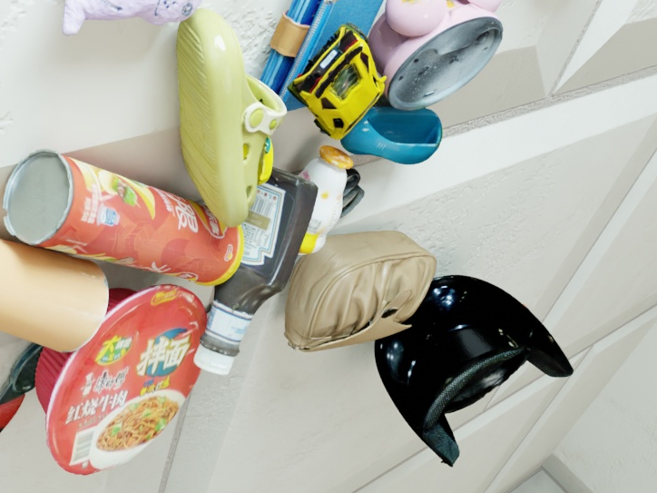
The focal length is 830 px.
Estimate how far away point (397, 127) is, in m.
0.793
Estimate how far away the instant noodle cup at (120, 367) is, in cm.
76.2
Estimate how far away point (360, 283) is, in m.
0.943
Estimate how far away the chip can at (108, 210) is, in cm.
66.8
